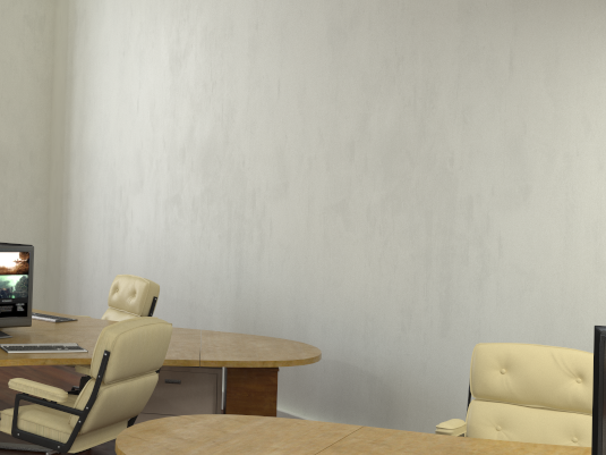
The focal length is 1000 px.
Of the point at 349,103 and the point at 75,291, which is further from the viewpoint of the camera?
the point at 75,291

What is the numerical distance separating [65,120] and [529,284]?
5729mm

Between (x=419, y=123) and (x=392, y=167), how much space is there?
13.6 inches

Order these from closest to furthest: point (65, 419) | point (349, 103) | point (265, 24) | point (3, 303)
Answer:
point (65, 419)
point (3, 303)
point (349, 103)
point (265, 24)

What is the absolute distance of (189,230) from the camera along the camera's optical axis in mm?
8403

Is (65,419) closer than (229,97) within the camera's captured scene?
Yes

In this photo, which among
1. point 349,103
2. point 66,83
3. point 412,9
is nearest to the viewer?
point 412,9

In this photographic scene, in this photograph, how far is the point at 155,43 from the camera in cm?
883

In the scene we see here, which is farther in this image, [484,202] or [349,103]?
[349,103]

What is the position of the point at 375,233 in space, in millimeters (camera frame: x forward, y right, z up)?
(6791, 440, -31)

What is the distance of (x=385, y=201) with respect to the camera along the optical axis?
265 inches

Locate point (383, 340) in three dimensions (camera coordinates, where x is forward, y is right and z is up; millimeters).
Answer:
(6743, 477, -709)

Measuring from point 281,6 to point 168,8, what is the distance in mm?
1552

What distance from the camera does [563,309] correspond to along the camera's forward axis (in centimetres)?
577

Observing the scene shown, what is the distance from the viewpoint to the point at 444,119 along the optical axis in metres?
6.36

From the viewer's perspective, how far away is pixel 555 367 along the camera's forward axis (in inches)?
198

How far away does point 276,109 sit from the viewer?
755 centimetres

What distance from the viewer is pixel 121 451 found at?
3603 millimetres

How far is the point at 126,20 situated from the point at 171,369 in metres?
4.35

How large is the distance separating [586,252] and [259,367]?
1.77 m

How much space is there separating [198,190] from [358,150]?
184cm

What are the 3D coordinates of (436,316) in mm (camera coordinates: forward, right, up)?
(6412, 755, -516)

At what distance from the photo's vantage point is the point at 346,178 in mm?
6995
